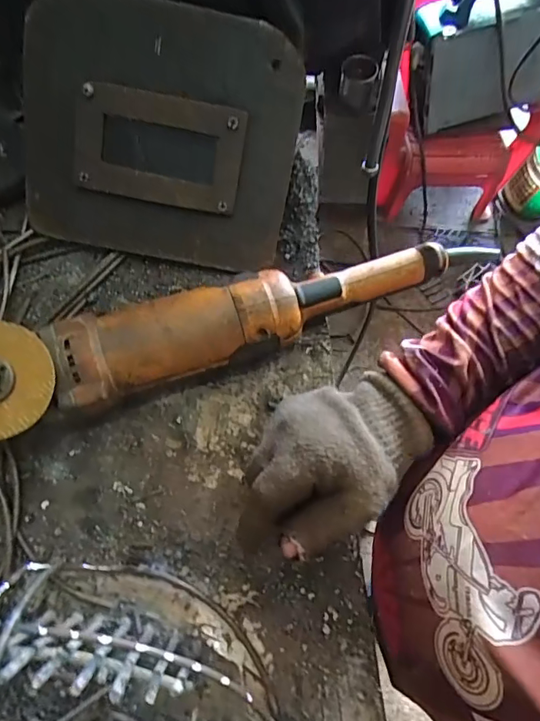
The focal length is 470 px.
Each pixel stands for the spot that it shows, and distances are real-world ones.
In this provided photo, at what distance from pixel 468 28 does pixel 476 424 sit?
1.091 meters

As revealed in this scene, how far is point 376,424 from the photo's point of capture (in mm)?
319

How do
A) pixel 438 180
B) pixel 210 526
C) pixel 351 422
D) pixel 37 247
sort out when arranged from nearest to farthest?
pixel 351 422 < pixel 210 526 < pixel 37 247 < pixel 438 180

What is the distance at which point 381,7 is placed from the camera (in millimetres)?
438

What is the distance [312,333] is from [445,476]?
16.2 centimetres

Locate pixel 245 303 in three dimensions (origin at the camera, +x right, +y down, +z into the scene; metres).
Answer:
(-0.018, -0.041, 0.340)

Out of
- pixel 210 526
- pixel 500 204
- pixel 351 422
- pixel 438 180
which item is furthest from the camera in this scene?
pixel 500 204

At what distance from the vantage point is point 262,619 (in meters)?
0.341

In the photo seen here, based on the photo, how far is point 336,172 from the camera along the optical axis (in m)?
1.390

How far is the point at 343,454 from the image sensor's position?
0.987ft

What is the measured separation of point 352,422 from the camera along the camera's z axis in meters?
0.315

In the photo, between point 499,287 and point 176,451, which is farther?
point 176,451

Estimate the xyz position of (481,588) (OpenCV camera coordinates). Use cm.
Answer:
(10.8, 11.7, 24.2)

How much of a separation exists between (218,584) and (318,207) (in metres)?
1.162

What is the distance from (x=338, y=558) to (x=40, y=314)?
1.051ft

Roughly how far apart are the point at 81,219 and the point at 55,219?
2.4 centimetres

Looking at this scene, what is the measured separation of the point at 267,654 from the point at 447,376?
9.26 inches

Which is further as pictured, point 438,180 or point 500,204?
point 500,204

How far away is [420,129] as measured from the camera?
4.079ft

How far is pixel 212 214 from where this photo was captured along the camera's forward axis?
1.310 feet

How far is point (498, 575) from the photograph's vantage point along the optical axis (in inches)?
9.44

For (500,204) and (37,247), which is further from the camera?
(500,204)

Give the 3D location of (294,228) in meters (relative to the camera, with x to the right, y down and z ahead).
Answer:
(0.021, -0.118, 0.425)
